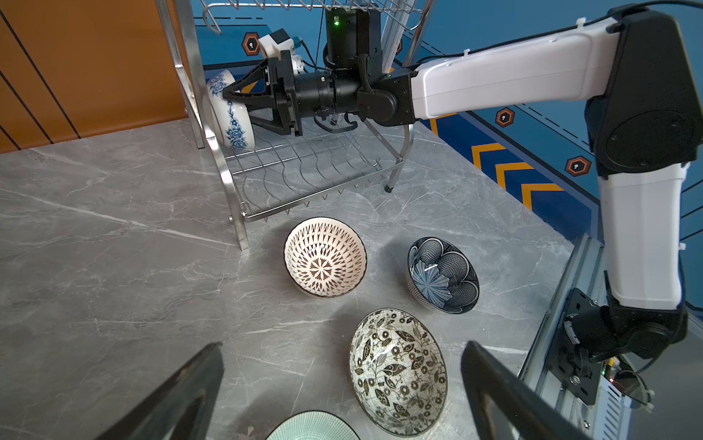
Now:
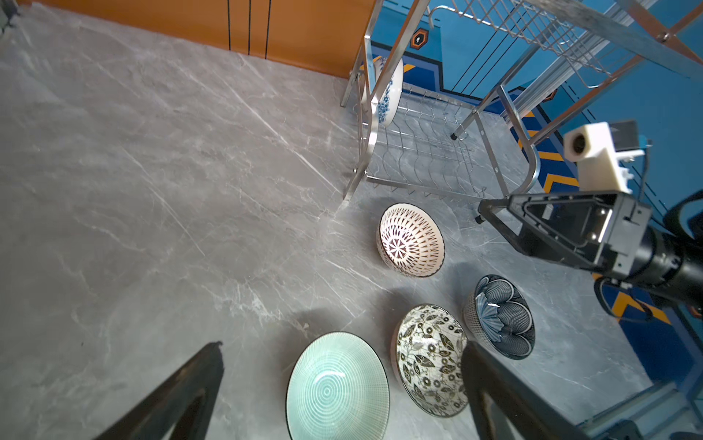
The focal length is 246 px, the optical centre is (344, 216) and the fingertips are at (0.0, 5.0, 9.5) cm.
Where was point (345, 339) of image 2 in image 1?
[296, 423]
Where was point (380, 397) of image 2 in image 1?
out of view
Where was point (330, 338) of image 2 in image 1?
[281, 430]
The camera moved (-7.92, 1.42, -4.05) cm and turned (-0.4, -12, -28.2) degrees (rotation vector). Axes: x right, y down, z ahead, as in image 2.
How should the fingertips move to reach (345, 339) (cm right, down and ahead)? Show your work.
In image 1: (296, 423)
Lens distortion: small
With the camera's turn undone = (296, 423) rotated by (0.4, 12, 28.2) degrees = (261, 376)
Parallax in x = 261 - 345 = -84 px
Pixels from centre = 261 - 344 = -83 px
Depth = (focal length * move right - pixels from centre * move ahead) / parallax = (246 * (-7.92) - (-83) * (-4.05)) / (-84) = (-1948.32 - 336.15) / (-84) = -2284.47 / (-84) = 27.2 cm
Right of the camera ≈ 0.2 cm
Down from the camera ≈ 12.8 cm
From the fingertips = (right, down, depth) - fingertips = (0.2, 12.8, 27.2) - (0.0, 5.0, 9.5) = (0.2, 7.8, 17.7) cm
Between the fingers? no
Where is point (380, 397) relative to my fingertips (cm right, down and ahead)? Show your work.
In image 1: out of view, so can't triangulate
Depth ≈ 27.3 cm
Right of the camera ≈ 4.1 cm
Down from the camera ≈ 18.8 cm
From the fingertips = (right, down, depth) - fingertips = (4.1, 18.8, 27.3) - (0.0, 5.0, 9.5) = (4.1, 13.8, 17.8) cm
Between the fingers? no
